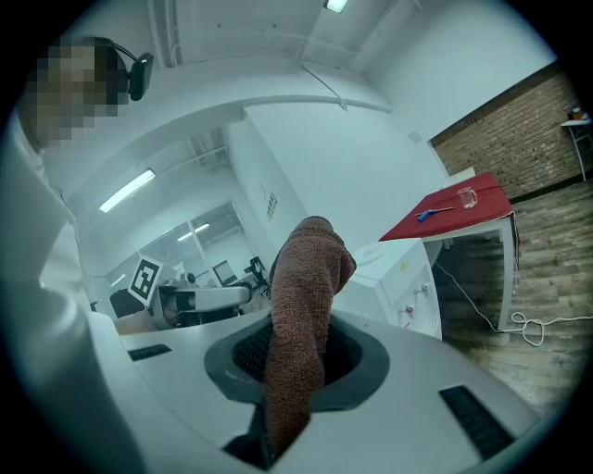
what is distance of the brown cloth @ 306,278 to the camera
roughly 6.2 centimetres
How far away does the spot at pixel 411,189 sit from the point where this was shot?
roughly 118.4 centimetres
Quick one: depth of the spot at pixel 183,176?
roughly 221.6 centimetres
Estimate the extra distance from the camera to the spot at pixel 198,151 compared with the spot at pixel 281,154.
roughly 125.8 centimetres
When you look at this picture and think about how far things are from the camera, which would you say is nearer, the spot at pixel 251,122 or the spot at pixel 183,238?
the spot at pixel 251,122
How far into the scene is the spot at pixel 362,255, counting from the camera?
roughly 54.6 centimetres
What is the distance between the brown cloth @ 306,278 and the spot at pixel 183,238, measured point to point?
roughly 308.4 centimetres
